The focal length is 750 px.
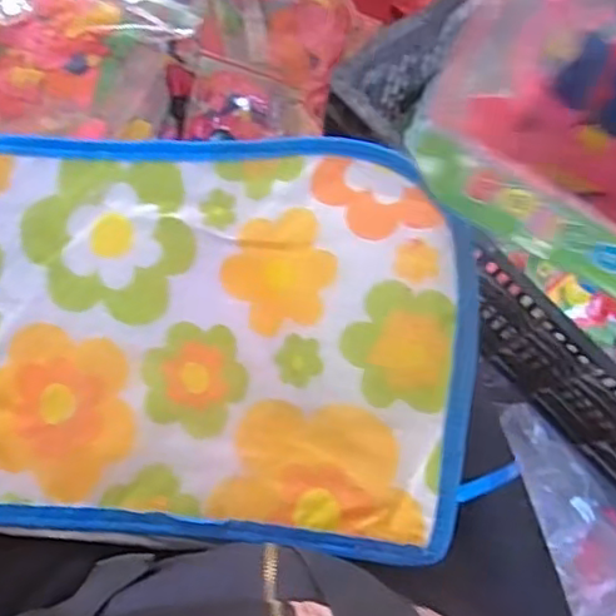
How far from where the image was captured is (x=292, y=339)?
1.190 feet

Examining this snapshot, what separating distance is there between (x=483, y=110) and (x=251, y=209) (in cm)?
12.4

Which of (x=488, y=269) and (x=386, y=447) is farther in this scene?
(x=488, y=269)

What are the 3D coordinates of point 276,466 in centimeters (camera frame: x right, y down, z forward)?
(-1.6, 7.8, 36.4)

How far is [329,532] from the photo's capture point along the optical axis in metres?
0.352

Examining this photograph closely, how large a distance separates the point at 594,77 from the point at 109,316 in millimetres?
243

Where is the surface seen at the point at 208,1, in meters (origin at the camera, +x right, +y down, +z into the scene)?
(-0.109, -0.336, 0.834)

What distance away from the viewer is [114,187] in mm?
385

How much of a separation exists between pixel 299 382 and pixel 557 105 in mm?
168

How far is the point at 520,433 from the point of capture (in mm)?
763

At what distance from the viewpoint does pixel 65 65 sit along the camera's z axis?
792mm

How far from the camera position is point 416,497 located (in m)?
0.342

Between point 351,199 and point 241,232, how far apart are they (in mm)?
58

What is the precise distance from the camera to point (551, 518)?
2.514 feet

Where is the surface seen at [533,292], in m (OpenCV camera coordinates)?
(0.189, -0.013, 0.628)

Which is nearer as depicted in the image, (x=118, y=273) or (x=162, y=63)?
(x=118, y=273)

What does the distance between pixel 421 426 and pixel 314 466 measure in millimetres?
56

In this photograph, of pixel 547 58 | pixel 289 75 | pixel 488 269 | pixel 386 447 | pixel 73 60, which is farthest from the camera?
pixel 289 75

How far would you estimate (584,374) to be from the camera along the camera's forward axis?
2.136 ft

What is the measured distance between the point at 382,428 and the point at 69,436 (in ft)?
0.499

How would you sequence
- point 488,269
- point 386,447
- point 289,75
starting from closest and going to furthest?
point 386,447 < point 488,269 < point 289,75

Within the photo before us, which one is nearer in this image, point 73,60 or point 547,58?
point 547,58

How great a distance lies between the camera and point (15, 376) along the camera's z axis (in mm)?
363
